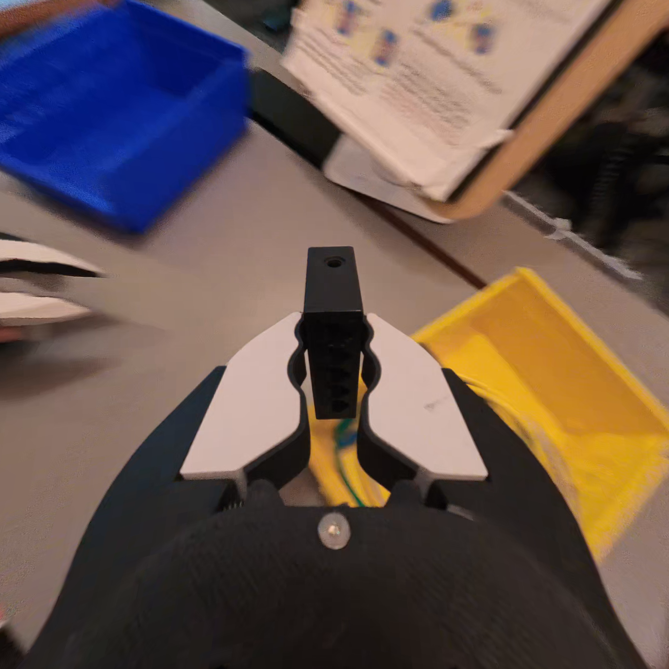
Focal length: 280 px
is the black switch at x=333, y=289 more distant from the lens than point x=228, y=506
(Y/N)
Y
Point x=369, y=488 or the yellow bin at x=543, y=380, farther from camera?
The yellow bin at x=543, y=380
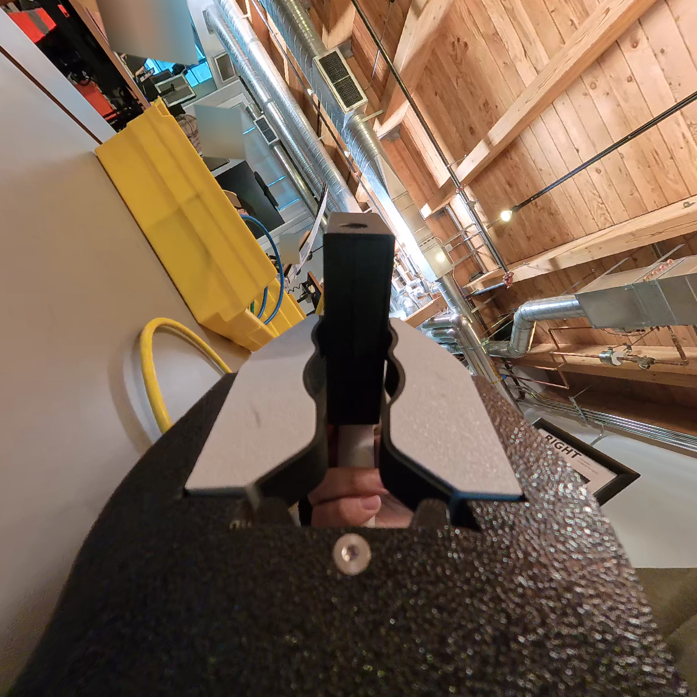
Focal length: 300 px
is point x=663, y=444 more distant from the lens than the black switch at x=356, y=316
(Y/N)
Y
Point x=122, y=281 or point x=356, y=20, farther from camera?
Point x=356, y=20
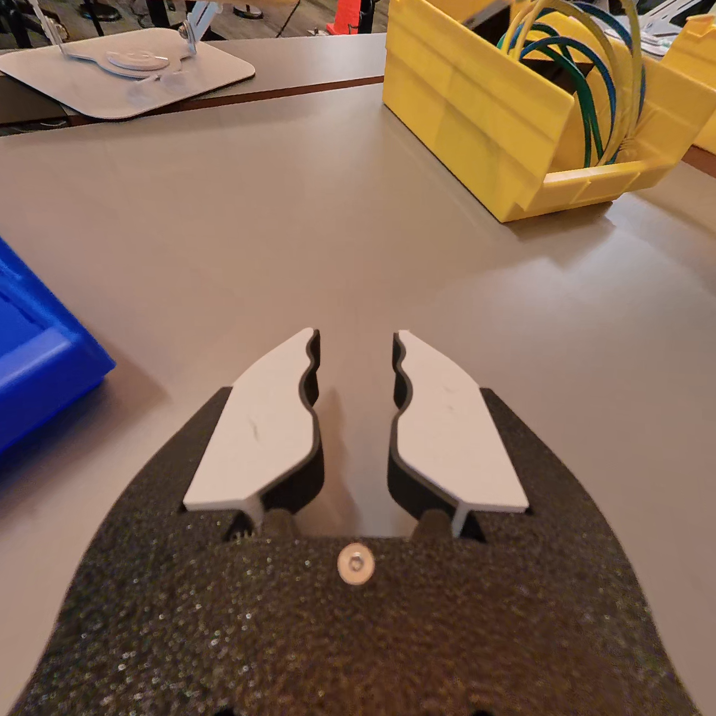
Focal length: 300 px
is the blue bin at x=35, y=371 more distant from the lens than the yellow bin at x=476, y=128
(Y/N)
N
The tan table at x=310, y=232 or point x=694, y=689, farther from camera?
The tan table at x=310, y=232
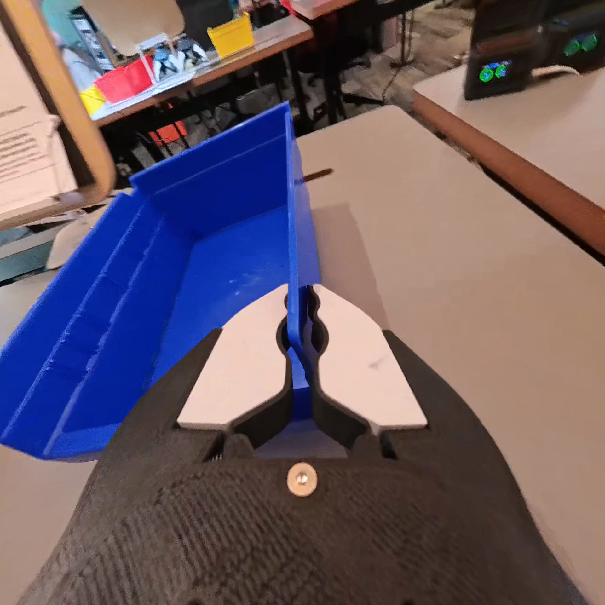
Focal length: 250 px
is the blue bin at x=183, y=262 more distant from the lens than point x=352, y=88
(Y/N)
N
Point x=267, y=383 or point x=104, y=231, farther from camera?
Point x=104, y=231
